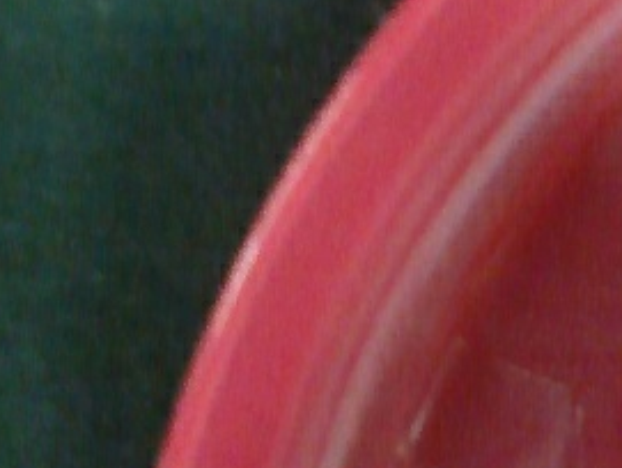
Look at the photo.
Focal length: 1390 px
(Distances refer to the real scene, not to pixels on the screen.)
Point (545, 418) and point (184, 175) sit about 0.037 meters from each other.
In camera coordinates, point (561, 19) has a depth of 0.110 meters.
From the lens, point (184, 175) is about 0.119 meters away.
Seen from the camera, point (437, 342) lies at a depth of 0.115 meters.
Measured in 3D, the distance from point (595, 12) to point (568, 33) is 0.003 meters.
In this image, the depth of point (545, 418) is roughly 0.116 meters.
